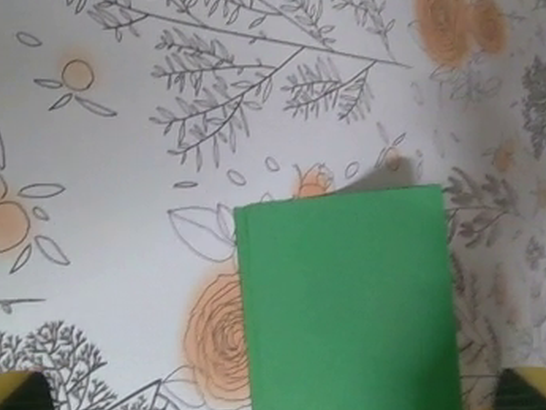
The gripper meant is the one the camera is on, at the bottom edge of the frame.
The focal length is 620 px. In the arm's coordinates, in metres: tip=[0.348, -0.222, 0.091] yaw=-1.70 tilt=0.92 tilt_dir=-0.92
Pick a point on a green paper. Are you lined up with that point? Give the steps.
Green paper: at (345, 273)
Spot straight below the gripper: (58, 348)
Error right in the picture ≈ 0.099 m
Error up in the picture ≈ 0.016 m
Picture right, in the arm's axes = (cos(yaw), sin(yaw)) = (cos(-1.70), sin(-1.70)) = (-0.129, -0.992)
Picture up, in the arm's axes = (-sin(yaw), cos(yaw)) = (0.992, -0.129)
Move = error right × picture right + error up × picture up = 0.099 × (-0.129, -0.992) + 0.016 × (0.992, -0.129) = (0.003, -0.100) m
Goal = tip + move = (0.348, -0.222) + (0.003, -0.100) = (0.351, -0.322) m
Distance to move = √(0.003² + (-0.100)²) = 0.100 m
Lined up (within 0.02 m)? 0.100 ≥ 0.02, so no
